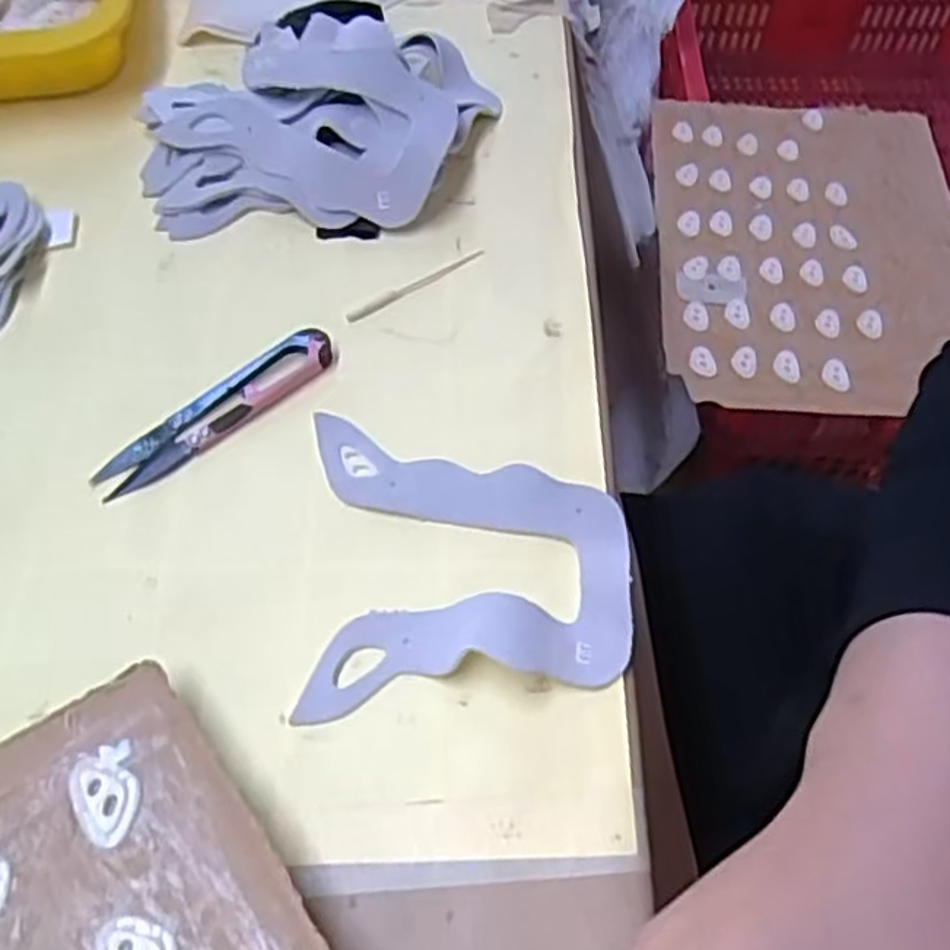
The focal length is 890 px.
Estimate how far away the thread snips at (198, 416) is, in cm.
34.3
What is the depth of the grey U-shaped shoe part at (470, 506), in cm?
31.8
